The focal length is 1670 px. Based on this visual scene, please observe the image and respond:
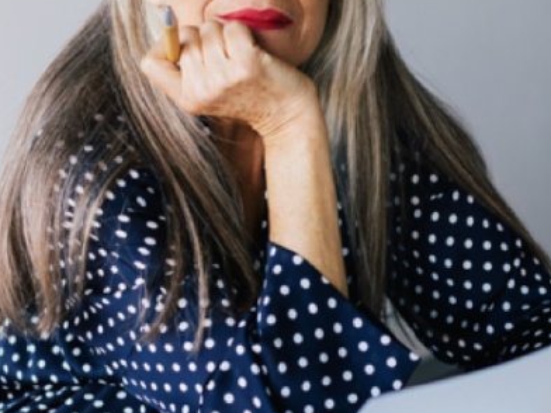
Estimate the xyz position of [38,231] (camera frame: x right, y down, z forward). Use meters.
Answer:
(-0.23, 0.02, 1.69)

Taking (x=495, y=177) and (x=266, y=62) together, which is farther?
(x=495, y=177)

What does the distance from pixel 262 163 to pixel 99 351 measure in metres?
0.29

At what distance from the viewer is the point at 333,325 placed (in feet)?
5.08

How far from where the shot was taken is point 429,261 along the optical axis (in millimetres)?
1915

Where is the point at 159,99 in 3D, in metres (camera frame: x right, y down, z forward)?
(-0.12, -0.11, 1.74)

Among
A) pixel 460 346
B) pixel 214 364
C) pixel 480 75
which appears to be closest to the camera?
pixel 214 364

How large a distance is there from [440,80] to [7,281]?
2.31 metres

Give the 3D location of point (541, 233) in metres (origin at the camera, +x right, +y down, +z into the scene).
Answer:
(0.69, 0.07, 4.29)

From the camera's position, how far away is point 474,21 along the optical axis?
3974mm

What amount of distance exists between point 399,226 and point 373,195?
0.07m

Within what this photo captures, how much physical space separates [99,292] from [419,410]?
18.1 inches

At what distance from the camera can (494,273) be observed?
6.19 ft

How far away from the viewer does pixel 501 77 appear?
13.4 ft

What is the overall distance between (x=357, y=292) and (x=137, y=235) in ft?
1.10

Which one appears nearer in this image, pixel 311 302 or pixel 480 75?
pixel 311 302

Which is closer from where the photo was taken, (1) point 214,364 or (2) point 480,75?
(1) point 214,364

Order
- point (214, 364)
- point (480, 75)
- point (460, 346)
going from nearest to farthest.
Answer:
point (214, 364) → point (460, 346) → point (480, 75)

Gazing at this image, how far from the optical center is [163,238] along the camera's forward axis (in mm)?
1624

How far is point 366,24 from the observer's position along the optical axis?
186 centimetres

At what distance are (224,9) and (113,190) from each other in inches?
8.8

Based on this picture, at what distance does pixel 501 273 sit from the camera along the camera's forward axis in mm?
1885

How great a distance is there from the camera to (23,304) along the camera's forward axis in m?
1.73
